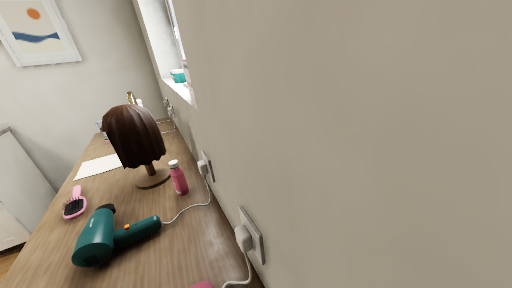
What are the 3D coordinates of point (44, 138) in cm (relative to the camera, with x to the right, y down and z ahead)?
(-195.7, -5.1, 172.9)

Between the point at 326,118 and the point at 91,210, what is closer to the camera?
the point at 326,118

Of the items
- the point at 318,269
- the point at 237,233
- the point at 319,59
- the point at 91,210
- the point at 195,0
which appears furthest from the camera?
the point at 91,210

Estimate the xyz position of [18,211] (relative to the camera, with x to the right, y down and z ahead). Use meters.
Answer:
(-1.809, 0.514, 1.423)

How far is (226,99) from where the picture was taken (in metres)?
0.276

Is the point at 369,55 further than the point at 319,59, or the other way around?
the point at 319,59

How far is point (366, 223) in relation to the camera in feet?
0.384

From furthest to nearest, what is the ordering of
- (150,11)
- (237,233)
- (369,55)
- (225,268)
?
(150,11)
(225,268)
(237,233)
(369,55)

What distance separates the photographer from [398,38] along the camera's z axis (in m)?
0.075

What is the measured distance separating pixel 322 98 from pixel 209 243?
0.538 metres

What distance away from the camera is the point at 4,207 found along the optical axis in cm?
132.9

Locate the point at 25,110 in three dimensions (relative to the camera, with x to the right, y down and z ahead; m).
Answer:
(-1.983, -0.288, 1.607)

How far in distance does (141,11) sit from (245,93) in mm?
1444

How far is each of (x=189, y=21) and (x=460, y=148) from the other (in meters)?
0.382

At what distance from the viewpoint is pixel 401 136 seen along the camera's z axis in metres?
0.085

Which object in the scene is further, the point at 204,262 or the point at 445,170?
the point at 204,262

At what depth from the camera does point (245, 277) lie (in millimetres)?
437

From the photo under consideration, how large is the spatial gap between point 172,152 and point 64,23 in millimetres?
1577

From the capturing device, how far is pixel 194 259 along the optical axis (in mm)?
487

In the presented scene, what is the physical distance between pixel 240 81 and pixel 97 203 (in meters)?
0.835

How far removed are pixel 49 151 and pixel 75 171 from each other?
4.351 ft

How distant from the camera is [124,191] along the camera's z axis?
0.772m

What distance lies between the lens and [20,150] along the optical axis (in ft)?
5.373
